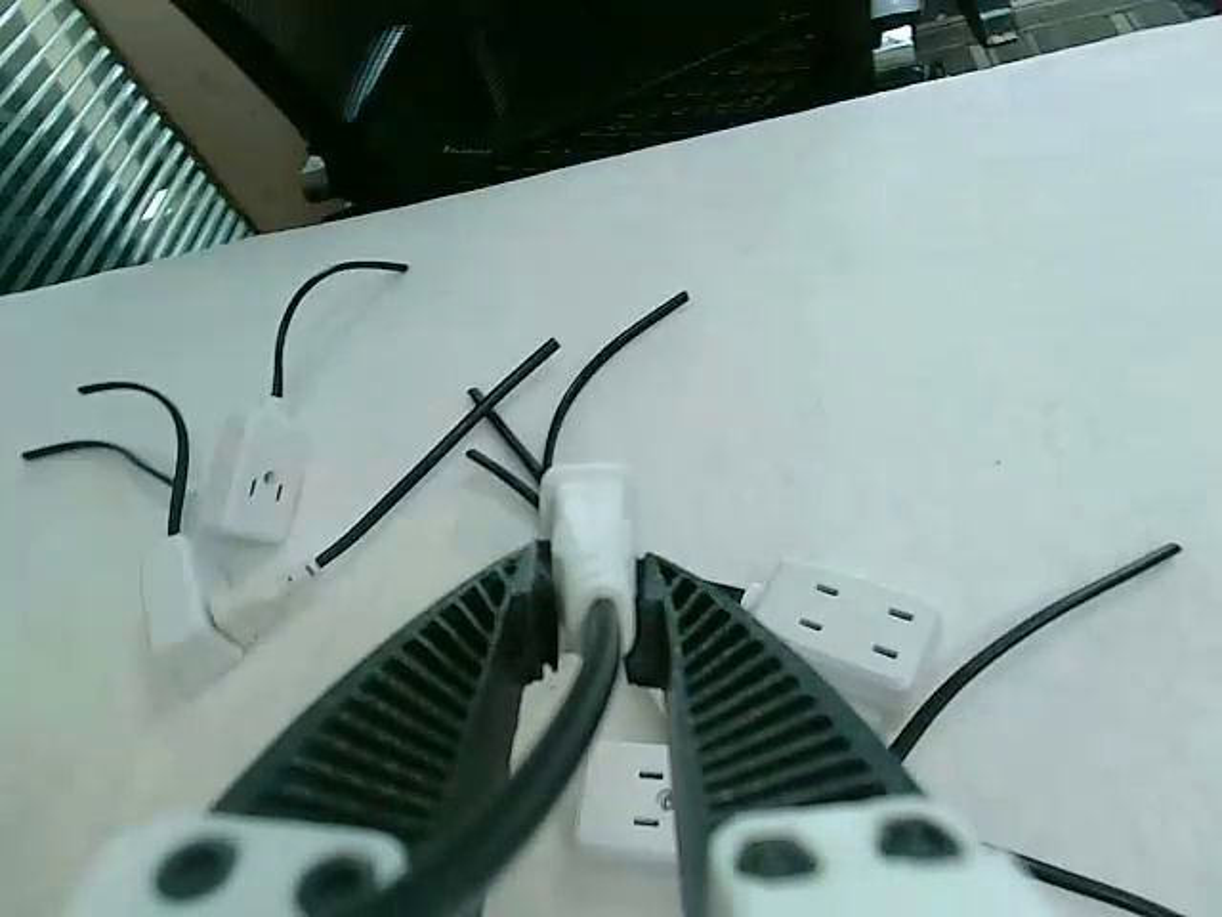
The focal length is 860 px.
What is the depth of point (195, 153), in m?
1.06
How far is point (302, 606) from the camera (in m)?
0.32
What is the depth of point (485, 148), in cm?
70.1
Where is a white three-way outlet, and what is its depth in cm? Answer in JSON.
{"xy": [844, 619], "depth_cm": 24.2}
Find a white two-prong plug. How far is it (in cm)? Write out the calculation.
Location: (587, 535)
Opposite edges: (553, 563), (637, 557)
Size in the image = sqrt((637 - 553)^2 + (563 - 557)^2) = 84 px
Actual size: about 1.3 cm
Distance from the camera = focal length * actual size / size in the image = 860 * 1.3 / 84 = 13.3 cm
